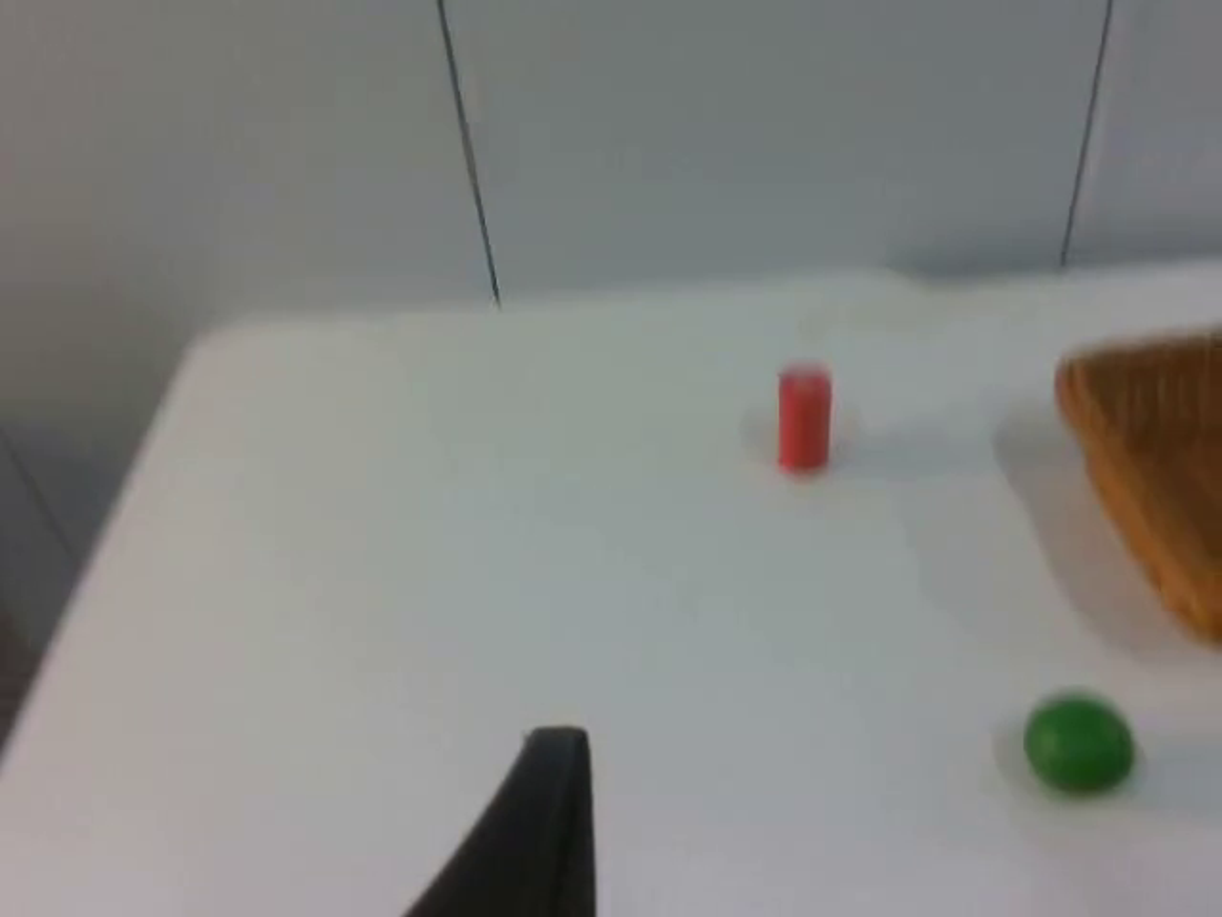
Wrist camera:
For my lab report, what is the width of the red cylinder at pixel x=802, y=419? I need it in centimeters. 2.9 centimeters.
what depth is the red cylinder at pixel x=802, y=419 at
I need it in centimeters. 64.3 centimeters.
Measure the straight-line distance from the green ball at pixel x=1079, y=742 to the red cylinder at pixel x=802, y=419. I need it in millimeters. 236 millimeters.
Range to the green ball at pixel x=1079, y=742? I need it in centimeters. 47.0 centimeters.
